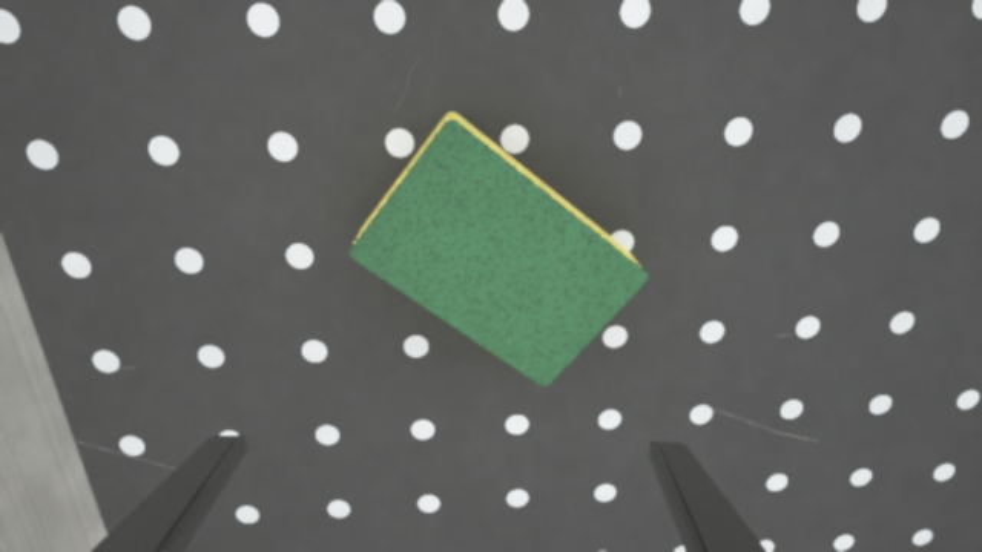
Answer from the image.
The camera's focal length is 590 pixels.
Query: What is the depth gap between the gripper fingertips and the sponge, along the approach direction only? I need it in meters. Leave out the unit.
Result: 0.098
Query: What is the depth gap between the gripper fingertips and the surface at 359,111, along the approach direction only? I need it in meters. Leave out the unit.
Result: 0.124
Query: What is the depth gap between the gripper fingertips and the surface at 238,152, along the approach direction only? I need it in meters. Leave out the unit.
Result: 0.121
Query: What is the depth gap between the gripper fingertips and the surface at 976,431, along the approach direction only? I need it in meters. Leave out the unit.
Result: 0.148
